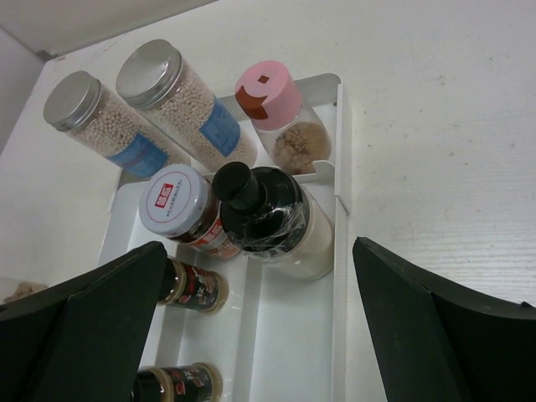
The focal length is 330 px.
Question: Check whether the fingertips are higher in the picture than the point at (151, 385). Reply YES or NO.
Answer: YES

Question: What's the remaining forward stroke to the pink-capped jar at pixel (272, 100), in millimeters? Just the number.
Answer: 138

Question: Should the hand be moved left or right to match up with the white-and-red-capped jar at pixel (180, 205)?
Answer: left

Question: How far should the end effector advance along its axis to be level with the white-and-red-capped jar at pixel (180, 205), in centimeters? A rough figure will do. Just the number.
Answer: 8

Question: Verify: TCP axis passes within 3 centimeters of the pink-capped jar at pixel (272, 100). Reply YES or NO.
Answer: YES

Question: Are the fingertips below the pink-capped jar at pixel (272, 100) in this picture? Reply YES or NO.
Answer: YES

